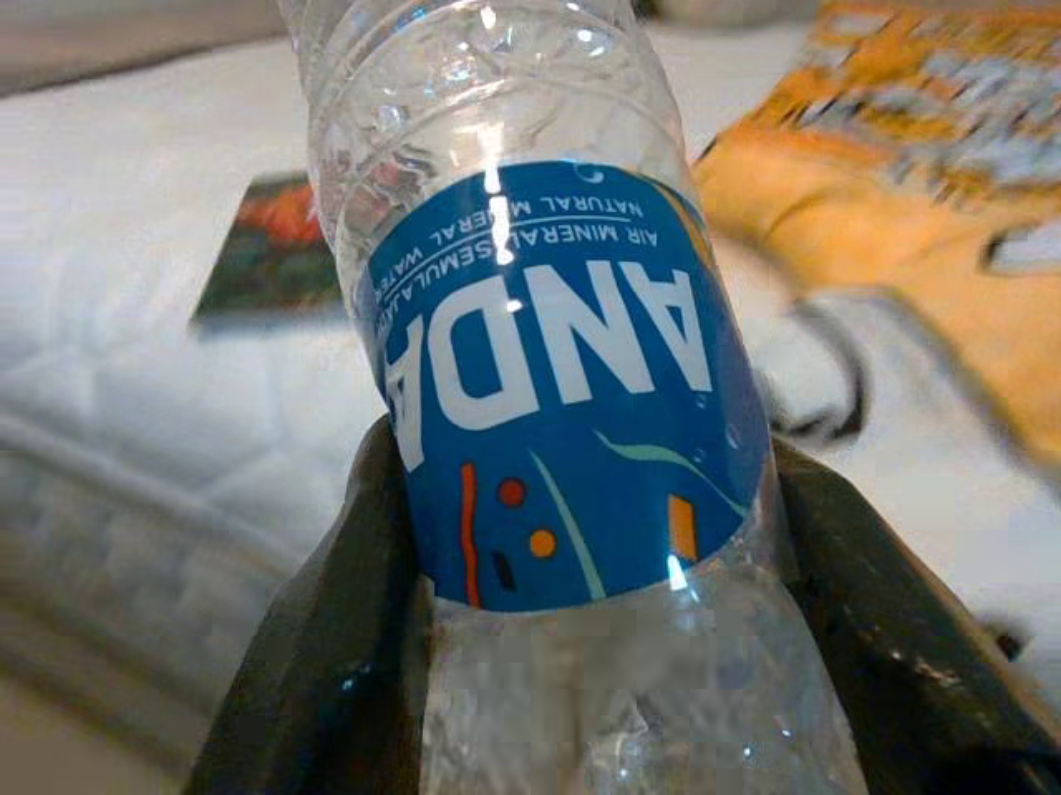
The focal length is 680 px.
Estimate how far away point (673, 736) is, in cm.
6.6
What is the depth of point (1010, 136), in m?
0.58
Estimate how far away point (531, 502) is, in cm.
6.5
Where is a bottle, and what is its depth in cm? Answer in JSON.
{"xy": [650, 567], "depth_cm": 6.4}
